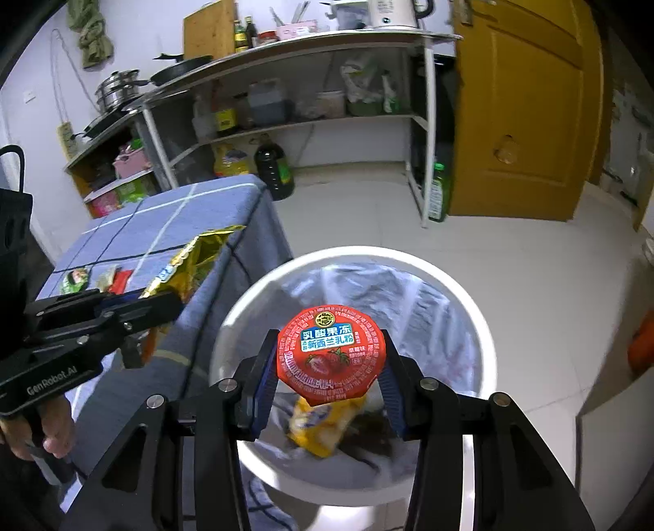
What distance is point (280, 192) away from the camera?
3.896ft

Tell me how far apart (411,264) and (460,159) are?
78.0 cm

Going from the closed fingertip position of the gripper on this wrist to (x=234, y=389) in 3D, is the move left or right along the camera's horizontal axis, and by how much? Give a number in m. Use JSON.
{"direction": "left", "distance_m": 0.032}

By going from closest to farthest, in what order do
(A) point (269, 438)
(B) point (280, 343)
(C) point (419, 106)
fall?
(B) point (280, 343) → (A) point (269, 438) → (C) point (419, 106)

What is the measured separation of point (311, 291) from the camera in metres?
0.28

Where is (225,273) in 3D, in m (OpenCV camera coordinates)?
(-0.114, -0.001, 0.271)

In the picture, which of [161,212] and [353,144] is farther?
[353,144]

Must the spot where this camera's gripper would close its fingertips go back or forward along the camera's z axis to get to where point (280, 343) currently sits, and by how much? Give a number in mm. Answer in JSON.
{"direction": "back", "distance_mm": 25}

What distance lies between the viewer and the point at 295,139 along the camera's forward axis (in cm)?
111.3

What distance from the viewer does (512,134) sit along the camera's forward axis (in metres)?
0.64

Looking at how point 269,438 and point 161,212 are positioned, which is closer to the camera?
point 269,438

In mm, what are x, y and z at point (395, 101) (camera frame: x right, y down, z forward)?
(281, -701, 811)

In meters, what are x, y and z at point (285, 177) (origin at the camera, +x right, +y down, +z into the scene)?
(-0.197, -0.475, 1.156)

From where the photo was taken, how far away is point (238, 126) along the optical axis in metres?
0.97

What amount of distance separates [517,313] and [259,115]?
1221mm

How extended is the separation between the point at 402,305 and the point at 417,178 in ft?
3.13

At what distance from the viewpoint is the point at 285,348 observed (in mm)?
102

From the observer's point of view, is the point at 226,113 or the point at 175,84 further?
the point at 226,113

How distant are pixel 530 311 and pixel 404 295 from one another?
64.9 cm

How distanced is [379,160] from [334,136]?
0.26 m

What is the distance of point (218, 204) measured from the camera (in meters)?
0.36

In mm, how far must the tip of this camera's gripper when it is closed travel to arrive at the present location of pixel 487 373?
131

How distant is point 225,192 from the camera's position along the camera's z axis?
386mm

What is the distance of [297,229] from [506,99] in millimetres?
992

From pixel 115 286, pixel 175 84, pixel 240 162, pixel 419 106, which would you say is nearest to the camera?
pixel 115 286

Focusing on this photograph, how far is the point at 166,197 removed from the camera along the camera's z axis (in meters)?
0.43

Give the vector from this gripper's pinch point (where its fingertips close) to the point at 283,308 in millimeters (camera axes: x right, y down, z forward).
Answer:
(-48, 0, 142)
